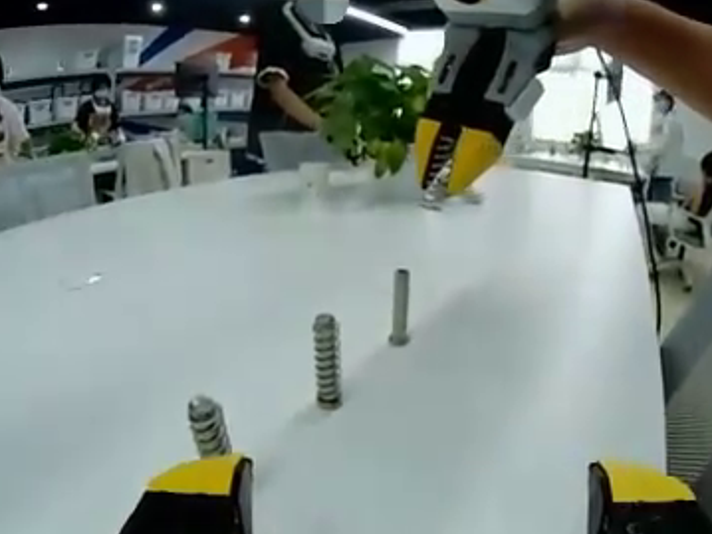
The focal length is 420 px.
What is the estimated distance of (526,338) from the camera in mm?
321

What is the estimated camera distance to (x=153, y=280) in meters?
0.447

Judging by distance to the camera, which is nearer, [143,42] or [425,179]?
[425,179]

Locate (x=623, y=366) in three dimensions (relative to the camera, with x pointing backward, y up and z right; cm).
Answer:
(-26.8, -7.7, 20.2)

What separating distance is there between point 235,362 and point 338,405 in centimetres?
9.1

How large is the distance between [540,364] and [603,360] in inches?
2.22

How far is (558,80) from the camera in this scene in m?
4.137

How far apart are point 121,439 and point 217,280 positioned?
255 mm

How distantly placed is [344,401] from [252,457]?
0.070 meters

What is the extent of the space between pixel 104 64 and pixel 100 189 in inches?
107.25

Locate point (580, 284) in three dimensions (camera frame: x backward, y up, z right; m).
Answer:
(-0.431, -0.020, 0.254)

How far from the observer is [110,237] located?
2.106 ft

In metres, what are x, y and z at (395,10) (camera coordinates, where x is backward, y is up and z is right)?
(-4.703, 3.293, 0.377)

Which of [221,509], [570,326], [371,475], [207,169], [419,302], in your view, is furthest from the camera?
[207,169]

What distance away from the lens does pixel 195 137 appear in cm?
375.1

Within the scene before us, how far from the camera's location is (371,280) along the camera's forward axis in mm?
449

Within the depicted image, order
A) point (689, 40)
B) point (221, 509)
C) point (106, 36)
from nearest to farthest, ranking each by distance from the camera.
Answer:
point (221, 509)
point (689, 40)
point (106, 36)

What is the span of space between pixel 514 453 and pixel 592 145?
9.910ft

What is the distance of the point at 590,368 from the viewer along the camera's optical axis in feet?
0.887

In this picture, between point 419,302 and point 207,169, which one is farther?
point 207,169

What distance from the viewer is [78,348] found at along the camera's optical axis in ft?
0.973

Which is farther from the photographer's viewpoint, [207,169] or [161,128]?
[161,128]

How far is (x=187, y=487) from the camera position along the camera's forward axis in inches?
3.58
